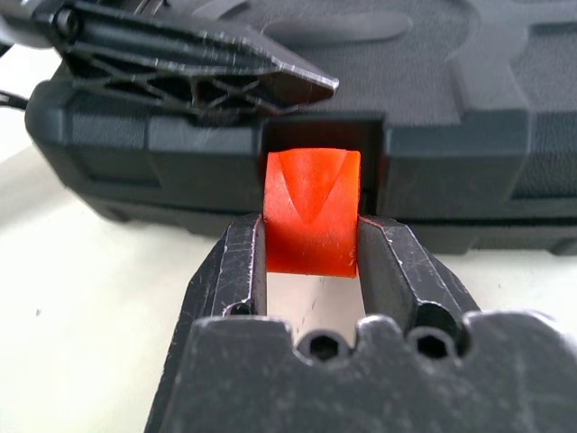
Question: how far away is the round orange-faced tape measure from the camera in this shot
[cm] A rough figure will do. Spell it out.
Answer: Ten centimetres

